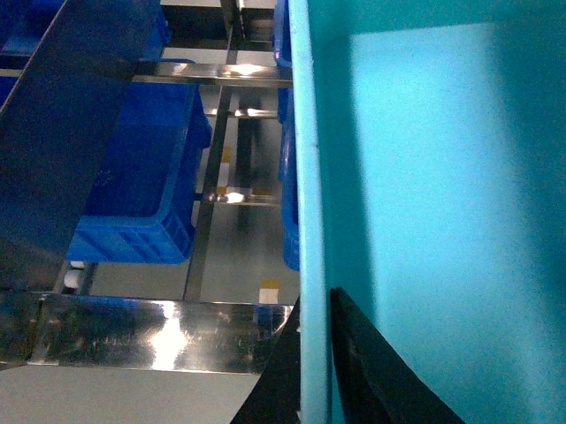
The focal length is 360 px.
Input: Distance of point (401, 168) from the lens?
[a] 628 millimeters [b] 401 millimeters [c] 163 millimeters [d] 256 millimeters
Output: c
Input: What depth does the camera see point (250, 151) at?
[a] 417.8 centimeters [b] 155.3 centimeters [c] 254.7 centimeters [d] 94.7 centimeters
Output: d
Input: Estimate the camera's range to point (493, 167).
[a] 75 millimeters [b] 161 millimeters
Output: b
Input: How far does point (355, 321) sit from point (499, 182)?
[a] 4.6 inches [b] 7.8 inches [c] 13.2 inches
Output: a
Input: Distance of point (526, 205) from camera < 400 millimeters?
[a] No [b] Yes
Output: b
